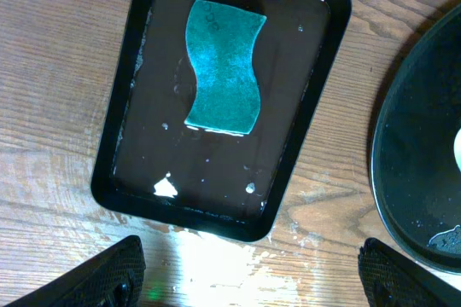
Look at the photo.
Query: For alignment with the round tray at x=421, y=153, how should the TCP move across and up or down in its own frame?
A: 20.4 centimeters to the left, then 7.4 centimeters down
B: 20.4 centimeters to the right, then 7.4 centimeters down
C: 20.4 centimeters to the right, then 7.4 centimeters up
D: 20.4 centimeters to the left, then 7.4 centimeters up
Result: B: 20.4 centimeters to the right, then 7.4 centimeters down
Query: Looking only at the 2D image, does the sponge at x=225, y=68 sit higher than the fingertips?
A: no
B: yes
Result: B: yes
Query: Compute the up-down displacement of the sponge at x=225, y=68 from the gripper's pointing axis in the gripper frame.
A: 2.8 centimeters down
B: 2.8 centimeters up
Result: B: 2.8 centimeters up
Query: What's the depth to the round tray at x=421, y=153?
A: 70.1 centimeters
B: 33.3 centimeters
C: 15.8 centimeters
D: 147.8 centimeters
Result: B: 33.3 centimeters
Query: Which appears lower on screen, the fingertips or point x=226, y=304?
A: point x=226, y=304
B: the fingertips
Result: A: point x=226, y=304
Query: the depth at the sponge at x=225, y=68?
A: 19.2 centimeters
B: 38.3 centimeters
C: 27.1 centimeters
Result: C: 27.1 centimeters
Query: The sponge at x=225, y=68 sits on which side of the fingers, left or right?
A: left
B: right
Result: A: left
